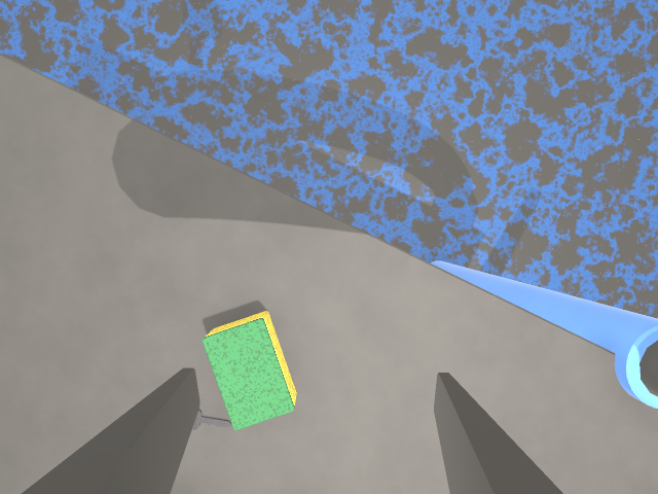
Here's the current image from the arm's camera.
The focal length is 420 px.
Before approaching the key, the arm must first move 5 inches left and 9 inches down.
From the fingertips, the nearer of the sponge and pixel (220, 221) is the sponge.
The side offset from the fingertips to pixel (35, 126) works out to 12 inches left.
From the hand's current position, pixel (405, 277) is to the right.
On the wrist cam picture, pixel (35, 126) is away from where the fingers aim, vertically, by 2 inches up.
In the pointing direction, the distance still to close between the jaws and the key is 9 inches.
